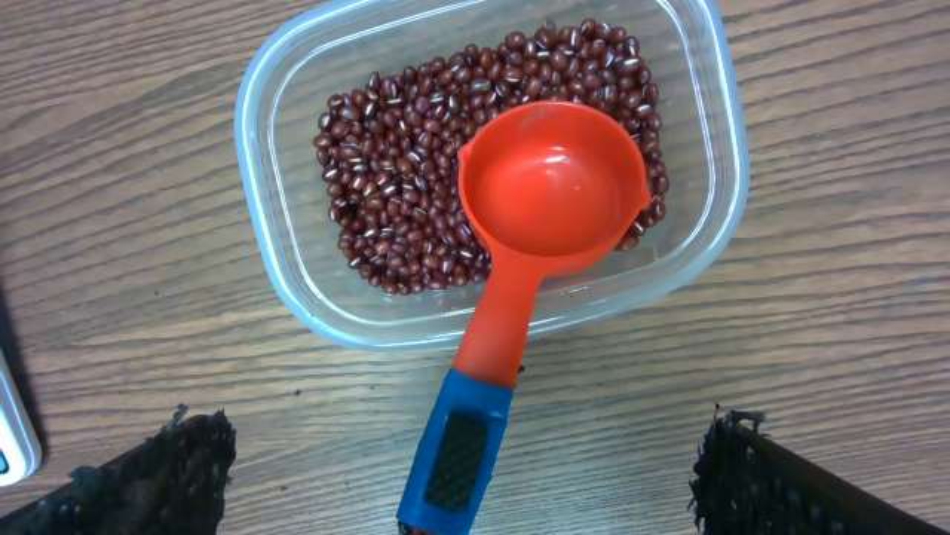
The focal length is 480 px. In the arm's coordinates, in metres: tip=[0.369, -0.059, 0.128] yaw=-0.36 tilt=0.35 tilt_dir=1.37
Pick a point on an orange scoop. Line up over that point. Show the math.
Orange scoop: at (549, 185)
Where the gripper would land: (481, 366)
Error right in the picture ≈ 0.024 m
Error up in the picture ≈ 0.059 m
Picture right, in the arm's axes = (cos(yaw), sin(yaw)) = (cos(-0.36), sin(-0.36)) = (0.936, -0.352)
Picture up, in the arm's axes = (-sin(yaw), cos(yaw)) = (0.352, 0.936)
Move = error right · picture right + error up · picture up = 0.024 · (0.936, -0.352) + 0.059 · (0.352, 0.936) = (0.043, 0.047) m
Goal = tip + move = (0.369, -0.059) + (0.043, 0.047) = (0.412, -0.012) m
Length of the move = √(0.043² + 0.047²) = 0.064 m
Already lined up (within 0.02 m)? 0.064 ≥ 0.02, so no
